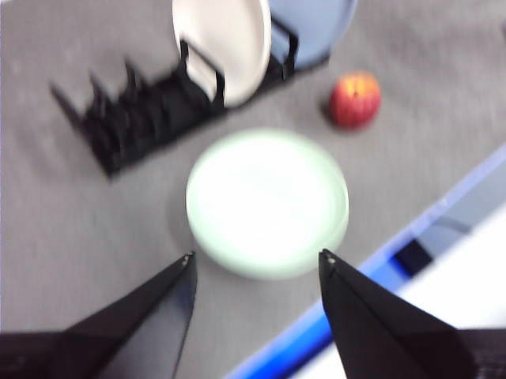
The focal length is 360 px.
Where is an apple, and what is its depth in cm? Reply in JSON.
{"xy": [356, 98], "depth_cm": 49.5}
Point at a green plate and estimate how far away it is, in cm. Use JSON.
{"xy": [267, 193], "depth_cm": 46.4}
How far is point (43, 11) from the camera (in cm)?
64.6
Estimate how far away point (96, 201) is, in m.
0.46
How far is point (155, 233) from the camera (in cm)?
44.1
